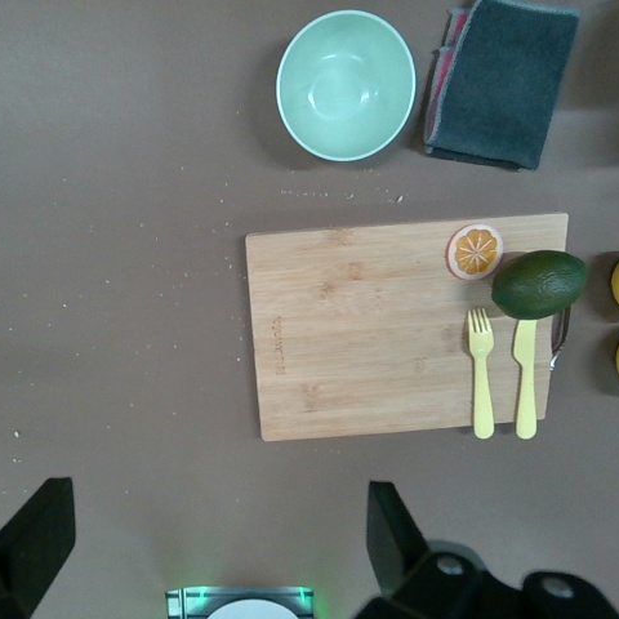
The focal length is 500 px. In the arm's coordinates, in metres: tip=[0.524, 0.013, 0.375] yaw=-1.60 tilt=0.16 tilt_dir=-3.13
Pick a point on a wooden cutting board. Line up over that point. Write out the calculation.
Wooden cutting board: at (360, 308)
Going straight down, the gripper lands at: (242, 269)
Offset right in the picture ≈ 0.124 m
Offset up in the picture ≈ -0.041 m
Picture right, in the arm's axes = (cos(yaw), sin(yaw)) = (cos(-1.60), sin(-1.60)) = (-0.029, -1.000)
Picture up, in the arm's axes = (-sin(yaw), cos(yaw)) = (1.000, -0.029)
Move = offset right × picture right + offset up × picture up = 0.124 × (-0.029, -1.000) + (-0.041) × (1.000, -0.029) = (-0.045, -0.123) m
Goal = tip + move = (0.524, 0.013) + (-0.045, -0.123) = (0.479, -0.110) m
Distance to move = √((-0.045)² + (-0.123)²) = 0.131 m
Lined up before the move (within 0.02 m)? 0.131 ≥ 0.02, so no
